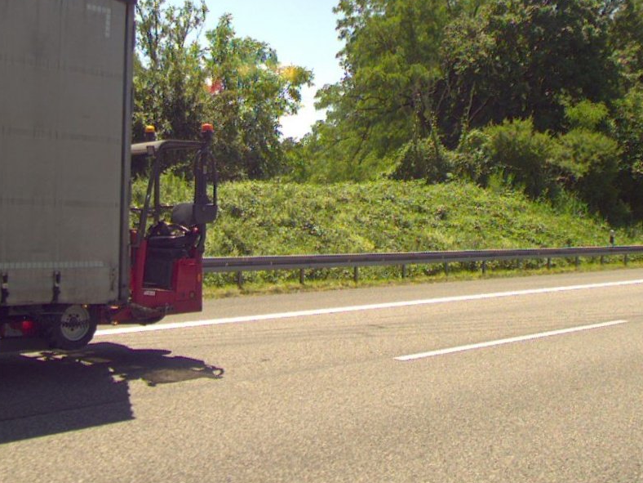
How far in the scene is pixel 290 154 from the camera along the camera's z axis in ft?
117

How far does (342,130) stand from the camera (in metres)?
50.7

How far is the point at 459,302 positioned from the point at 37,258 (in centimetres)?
992

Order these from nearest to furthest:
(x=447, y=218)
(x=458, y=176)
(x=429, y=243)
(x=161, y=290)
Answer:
1. (x=161, y=290)
2. (x=429, y=243)
3. (x=447, y=218)
4. (x=458, y=176)

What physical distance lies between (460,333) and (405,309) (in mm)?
2835

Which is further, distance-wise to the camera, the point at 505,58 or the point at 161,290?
the point at 505,58

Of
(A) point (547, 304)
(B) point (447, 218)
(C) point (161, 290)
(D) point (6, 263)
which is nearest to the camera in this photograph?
(D) point (6, 263)

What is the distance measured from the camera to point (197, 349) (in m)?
9.31

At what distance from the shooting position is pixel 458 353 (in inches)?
375

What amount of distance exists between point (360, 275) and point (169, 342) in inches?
524

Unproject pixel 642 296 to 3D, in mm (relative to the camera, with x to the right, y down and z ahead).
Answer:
(6483, 1065, 17626)

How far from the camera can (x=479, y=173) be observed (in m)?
40.8

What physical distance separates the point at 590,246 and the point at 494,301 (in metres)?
14.8

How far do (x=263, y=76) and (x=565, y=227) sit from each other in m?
13.8

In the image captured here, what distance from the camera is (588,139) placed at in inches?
1629

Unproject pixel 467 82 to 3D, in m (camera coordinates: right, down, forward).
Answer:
(8.25, -8.87, 48.12)

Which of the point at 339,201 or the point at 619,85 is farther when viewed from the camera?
the point at 619,85

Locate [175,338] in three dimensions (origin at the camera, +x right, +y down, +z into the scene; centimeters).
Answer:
(-187, 118, 1014)

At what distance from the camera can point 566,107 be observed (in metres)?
47.6

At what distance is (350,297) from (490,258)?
1289cm

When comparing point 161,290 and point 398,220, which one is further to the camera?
point 398,220

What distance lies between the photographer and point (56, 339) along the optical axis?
25.5 ft

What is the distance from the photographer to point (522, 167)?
133 feet
